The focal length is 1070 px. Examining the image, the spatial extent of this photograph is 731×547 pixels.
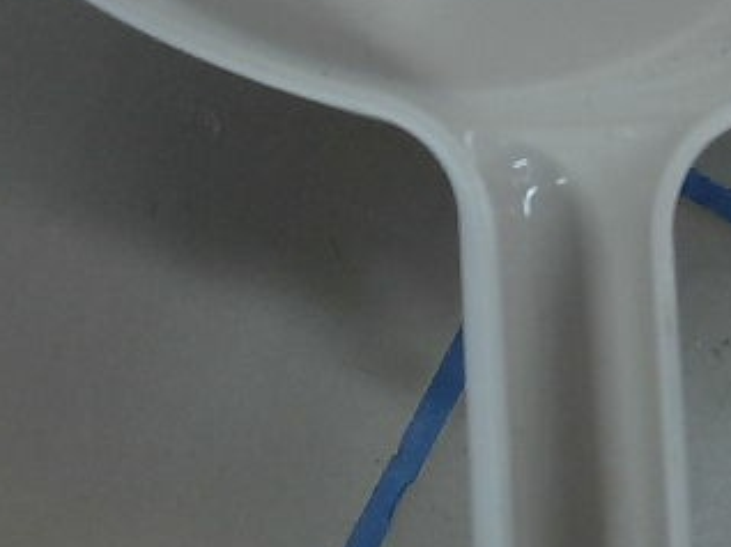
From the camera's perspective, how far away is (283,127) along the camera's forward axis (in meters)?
0.325

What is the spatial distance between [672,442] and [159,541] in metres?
0.232

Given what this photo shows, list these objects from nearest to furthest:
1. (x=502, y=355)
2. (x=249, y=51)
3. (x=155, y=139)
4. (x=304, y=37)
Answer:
(x=502, y=355) → (x=249, y=51) → (x=304, y=37) → (x=155, y=139)

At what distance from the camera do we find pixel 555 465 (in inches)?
5.62

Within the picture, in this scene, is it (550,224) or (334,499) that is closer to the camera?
(550,224)

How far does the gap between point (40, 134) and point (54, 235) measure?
0.098 feet

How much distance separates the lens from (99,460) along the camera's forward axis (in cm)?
33.6

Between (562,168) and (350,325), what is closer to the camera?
(562,168)

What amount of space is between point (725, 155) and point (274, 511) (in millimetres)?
179

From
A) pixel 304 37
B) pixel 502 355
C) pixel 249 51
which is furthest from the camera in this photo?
pixel 304 37

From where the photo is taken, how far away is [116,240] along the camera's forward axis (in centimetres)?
32.9

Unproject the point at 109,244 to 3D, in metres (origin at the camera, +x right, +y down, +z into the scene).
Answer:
(-0.075, -0.008, 0.329)

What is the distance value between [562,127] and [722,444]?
21.3 cm

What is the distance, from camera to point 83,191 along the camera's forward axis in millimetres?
328

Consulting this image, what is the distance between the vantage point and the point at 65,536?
0.339m

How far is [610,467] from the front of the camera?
0.465 ft

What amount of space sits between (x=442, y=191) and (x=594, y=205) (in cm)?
17.7

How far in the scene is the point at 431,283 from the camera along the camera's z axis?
1.077ft

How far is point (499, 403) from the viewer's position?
144mm

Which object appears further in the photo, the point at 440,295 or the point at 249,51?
the point at 440,295

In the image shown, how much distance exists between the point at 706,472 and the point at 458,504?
8.1 centimetres

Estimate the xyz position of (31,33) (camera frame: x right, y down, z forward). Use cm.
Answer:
(-9.6, -7.0, 32.3)

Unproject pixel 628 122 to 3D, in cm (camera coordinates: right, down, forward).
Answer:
(3.8, -2.2, 15.1)
